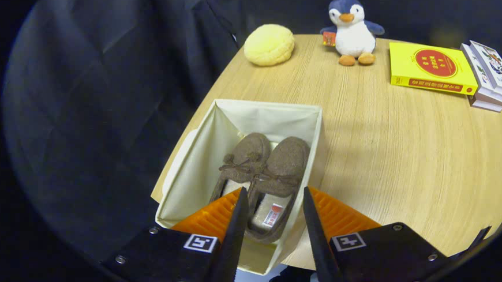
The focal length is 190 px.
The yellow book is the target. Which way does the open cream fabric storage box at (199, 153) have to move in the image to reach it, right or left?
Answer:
right
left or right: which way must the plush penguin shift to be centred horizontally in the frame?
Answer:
left
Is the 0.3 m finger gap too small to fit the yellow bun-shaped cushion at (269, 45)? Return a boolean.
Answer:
False
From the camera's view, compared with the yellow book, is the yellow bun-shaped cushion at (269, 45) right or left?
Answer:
left
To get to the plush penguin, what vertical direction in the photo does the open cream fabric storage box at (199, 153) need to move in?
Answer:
up
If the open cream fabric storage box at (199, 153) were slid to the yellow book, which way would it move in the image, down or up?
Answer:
up
